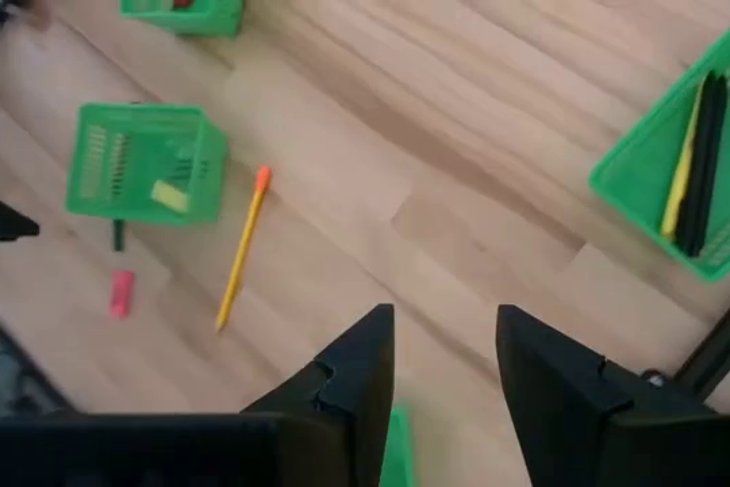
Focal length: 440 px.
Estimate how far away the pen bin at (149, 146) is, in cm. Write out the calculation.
Actual span ≈ 15.5 cm
Edge pixels: (73, 154), (223, 170)
Apparent span = √((223 - 73)² + (170 - 154)²) = 151 px
Distance from the camera = focal length · actual span / apparent span = 440 · 15.5 / 151 = 45.2 cm
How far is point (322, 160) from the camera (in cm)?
43.8
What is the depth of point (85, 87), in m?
0.521
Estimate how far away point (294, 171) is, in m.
0.445
